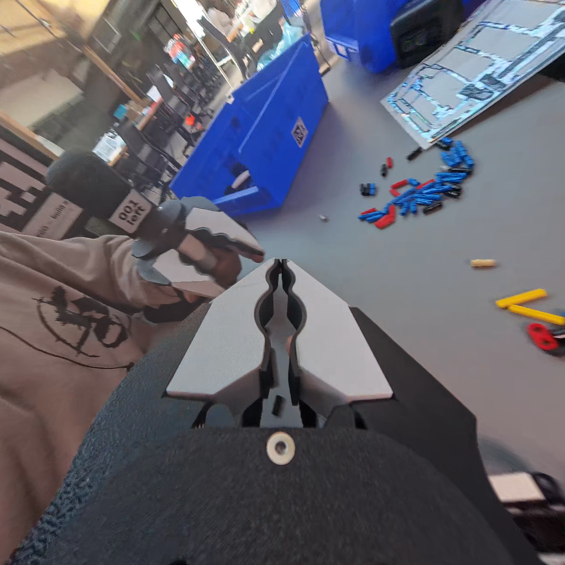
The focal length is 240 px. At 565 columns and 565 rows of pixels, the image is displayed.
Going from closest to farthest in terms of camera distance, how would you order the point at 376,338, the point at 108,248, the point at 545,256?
the point at 376,338 → the point at 545,256 → the point at 108,248

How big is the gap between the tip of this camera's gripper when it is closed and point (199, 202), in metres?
0.137

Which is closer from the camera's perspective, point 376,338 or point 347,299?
point 376,338

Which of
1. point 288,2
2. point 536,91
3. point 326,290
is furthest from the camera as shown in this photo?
point 288,2

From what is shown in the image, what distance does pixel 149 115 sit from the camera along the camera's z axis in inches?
141.77

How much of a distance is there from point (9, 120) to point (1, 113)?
193 millimetres

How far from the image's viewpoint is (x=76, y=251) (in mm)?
412

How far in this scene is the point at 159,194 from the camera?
368.3cm

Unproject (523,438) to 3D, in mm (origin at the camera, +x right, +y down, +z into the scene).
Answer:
(125, 81, 123)

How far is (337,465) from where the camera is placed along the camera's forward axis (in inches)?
1.85

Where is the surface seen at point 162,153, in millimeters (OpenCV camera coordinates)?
(-1731, -1854, 3414)

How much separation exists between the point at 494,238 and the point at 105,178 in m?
0.319

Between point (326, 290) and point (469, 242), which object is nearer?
point (326, 290)

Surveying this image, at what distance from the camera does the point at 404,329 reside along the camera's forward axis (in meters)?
0.183

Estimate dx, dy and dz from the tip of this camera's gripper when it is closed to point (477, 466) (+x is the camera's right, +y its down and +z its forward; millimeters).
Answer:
(42, 54, -102)

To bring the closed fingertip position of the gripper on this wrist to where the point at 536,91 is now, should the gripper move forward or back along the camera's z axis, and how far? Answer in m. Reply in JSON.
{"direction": "forward", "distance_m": 0.061}

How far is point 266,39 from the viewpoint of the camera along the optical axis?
2.030m

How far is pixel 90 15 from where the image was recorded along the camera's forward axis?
15.619 ft

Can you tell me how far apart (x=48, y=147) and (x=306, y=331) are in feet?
20.369

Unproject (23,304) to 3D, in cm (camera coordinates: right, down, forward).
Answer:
(-35.5, 3.0, 32.5)

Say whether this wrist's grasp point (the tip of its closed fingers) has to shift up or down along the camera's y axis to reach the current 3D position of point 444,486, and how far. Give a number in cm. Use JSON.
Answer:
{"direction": "down", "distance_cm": 5.3}

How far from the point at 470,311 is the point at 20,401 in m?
0.450

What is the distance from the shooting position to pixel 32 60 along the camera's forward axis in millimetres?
4612

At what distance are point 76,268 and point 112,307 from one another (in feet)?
0.279

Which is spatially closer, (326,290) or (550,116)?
(326,290)

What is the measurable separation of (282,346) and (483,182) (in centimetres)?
23.0

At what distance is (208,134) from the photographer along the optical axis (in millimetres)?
480
